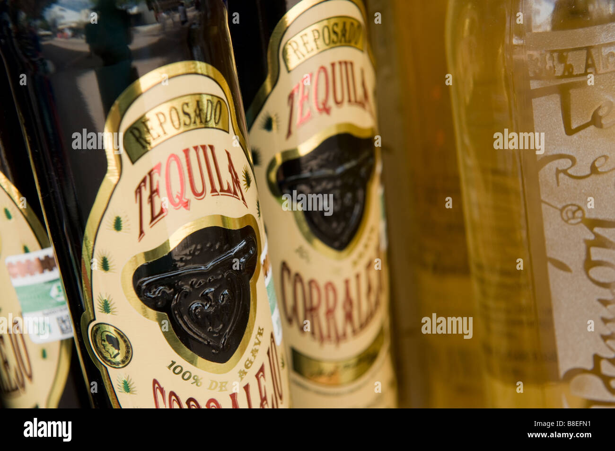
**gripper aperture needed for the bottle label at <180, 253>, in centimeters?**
5.6

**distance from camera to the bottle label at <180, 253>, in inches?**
10.9

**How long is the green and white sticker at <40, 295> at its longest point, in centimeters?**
3.1

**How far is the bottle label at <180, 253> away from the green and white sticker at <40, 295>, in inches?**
2.3

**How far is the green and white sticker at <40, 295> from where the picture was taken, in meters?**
0.300

